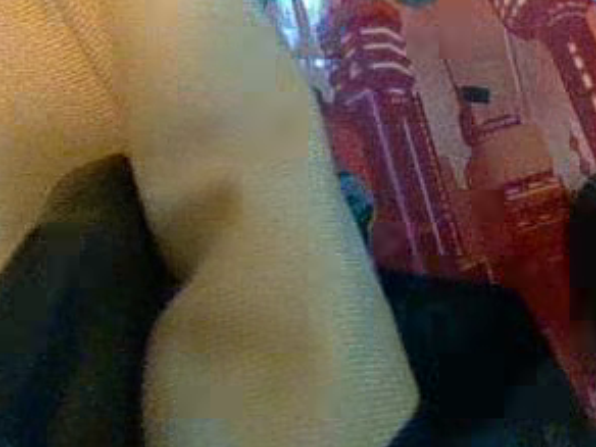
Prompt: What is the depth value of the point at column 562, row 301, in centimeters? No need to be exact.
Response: approximately 10 cm

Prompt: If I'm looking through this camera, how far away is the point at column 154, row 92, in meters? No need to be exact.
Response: approximately 0.08 m

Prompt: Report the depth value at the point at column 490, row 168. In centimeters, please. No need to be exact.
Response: approximately 10 cm

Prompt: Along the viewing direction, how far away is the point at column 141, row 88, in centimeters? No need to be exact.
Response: approximately 8 cm

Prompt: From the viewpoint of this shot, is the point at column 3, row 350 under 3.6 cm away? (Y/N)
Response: N

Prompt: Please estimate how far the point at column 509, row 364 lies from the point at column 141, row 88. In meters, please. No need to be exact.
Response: approximately 0.05 m

